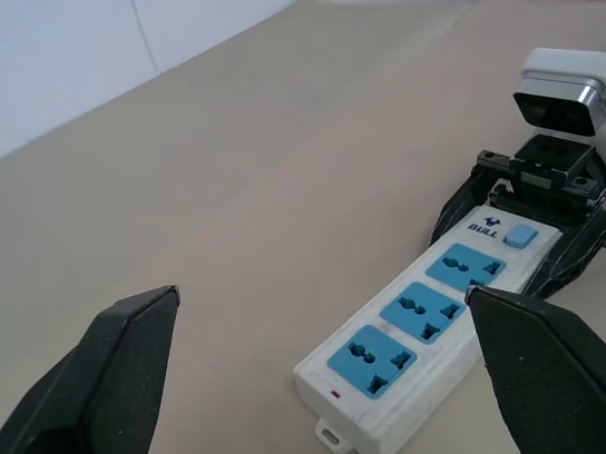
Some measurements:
Prompt: How far is the grey-blue switch from where the picture was taken?
Response: About 0.260 meters

Prompt: Quick check: width of the power strip?
Response: About 0.063 meters

Prompt: Say the depth of the power strip.
Response: About 0.216 meters

